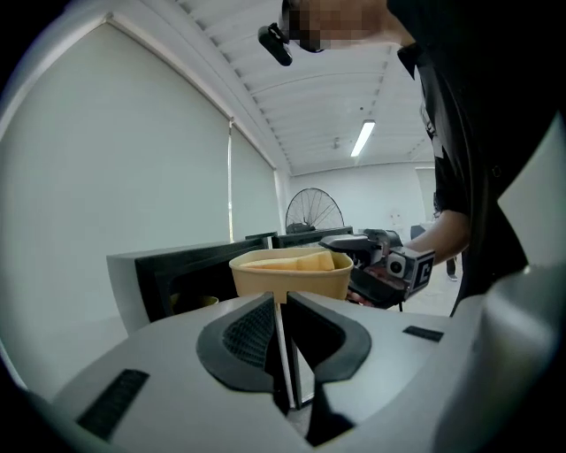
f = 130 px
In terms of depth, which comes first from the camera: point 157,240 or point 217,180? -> point 157,240
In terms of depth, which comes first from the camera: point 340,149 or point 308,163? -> point 340,149
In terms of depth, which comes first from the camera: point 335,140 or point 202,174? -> point 202,174
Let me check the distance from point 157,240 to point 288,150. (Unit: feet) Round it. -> 10 feet
